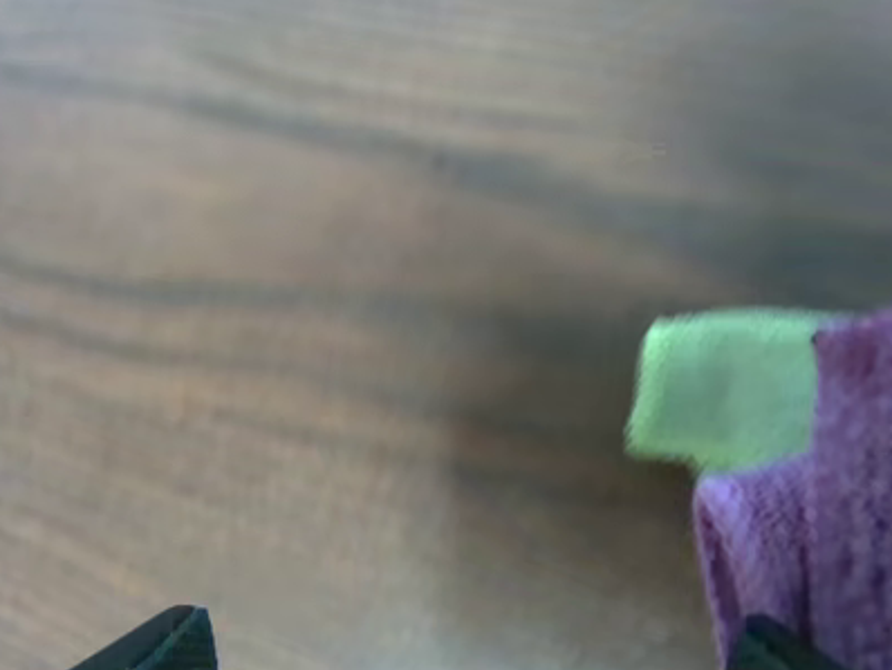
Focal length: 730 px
Question: If the green cloth at pixel x=720, y=420 were moved to the right, would it end up farther from the gripper? Format: JSON
Answer: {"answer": true}

Question: Will the fingertips go beyond the green cloth at pixel x=720, y=420 if the gripper is pushed forward 5 in? Format: JSON
Answer: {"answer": true}

